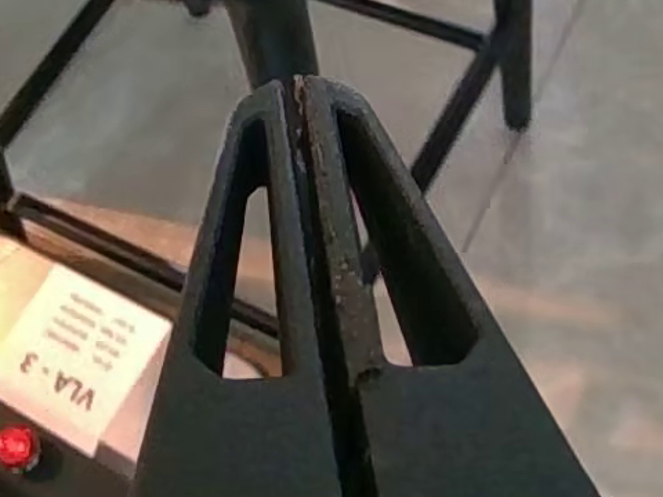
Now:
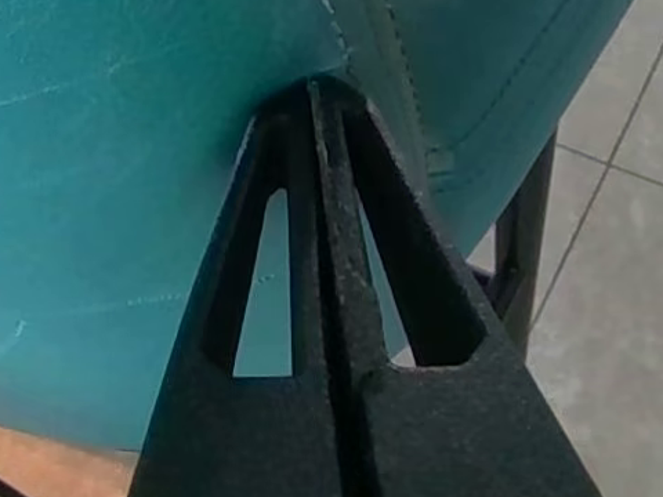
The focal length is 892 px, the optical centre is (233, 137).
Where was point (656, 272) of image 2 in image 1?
[649, 33]
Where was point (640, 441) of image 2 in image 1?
[637, 166]
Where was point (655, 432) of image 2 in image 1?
[650, 159]
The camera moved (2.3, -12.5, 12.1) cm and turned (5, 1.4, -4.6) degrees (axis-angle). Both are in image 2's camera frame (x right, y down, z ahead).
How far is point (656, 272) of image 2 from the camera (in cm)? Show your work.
Match in image 1: (649, 33)
Lens distortion: small
Corrected for the turn = (649, 33) rotated by (-5, -1.4, 4.6) degrees = (625, 144)
Parallax in y = 144 - 272 = -128 px
Pixels from centre = 144 - 137 = 7 px
Depth = (focal length * move down - pixels from centre * move ahead) / parallax = (892 * (-12.5) - 7 * 12.1) / (-128) = (-11150 - 84.7) / (-128) = -11234.7 / (-128) = 87.8 cm
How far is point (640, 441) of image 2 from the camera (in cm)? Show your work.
Match in image 1: (637, 166)
Lens distortion: small
Corrected for the turn = (637, 166) rotated by (-5, -1.4, 4.6) degrees = (607, 275)
Parallax in y = 275 - 441 = -166 px
Pixels from centre = 275 - 137 = 138 px
Depth = (focal length * move down - pixels from centre * move ahead) / parallax = (892 * (-12.5) - 138 * 12.1) / (-166) = (-11150 - 1669.8) / (-166) = -12819.8 / (-166) = 77.2 cm
